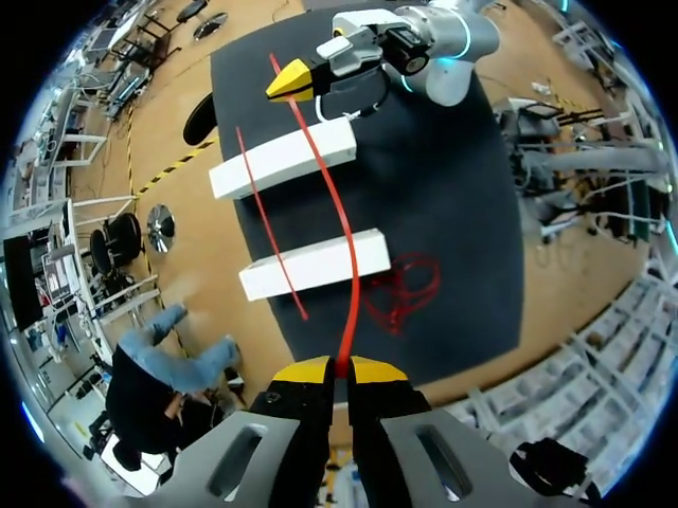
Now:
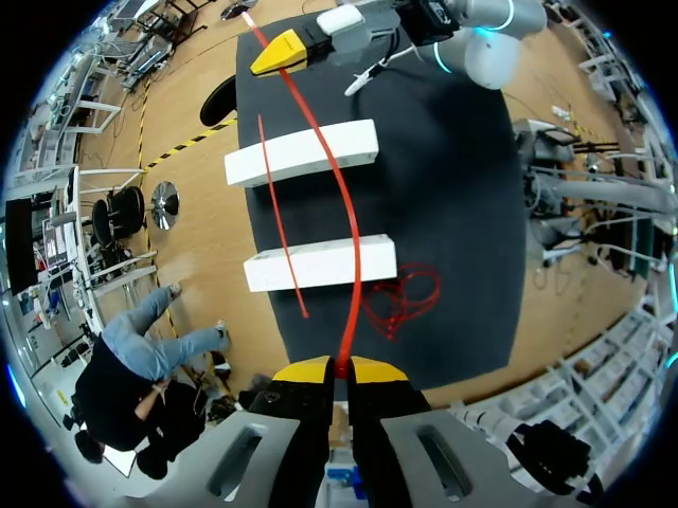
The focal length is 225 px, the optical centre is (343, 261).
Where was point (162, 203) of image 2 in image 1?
[158, 227]
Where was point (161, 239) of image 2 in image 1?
[161, 262]
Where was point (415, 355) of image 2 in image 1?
[423, 346]
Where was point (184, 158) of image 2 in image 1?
[175, 179]
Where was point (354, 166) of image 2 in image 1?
[336, 165]
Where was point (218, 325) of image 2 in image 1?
[227, 340]
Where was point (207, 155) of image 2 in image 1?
[196, 174]
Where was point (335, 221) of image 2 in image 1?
[325, 222]
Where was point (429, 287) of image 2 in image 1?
[427, 276]
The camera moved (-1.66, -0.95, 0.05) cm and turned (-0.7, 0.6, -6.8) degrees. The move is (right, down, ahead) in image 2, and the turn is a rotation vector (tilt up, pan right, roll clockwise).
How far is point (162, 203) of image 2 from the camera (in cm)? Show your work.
In image 1: (158, 227)
Lens distortion: too large to triangulate
Depth: about 124.7 cm
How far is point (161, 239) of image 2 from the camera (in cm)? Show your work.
In image 1: (161, 262)
Lens distortion: too large to triangulate
Depth: about 135.7 cm
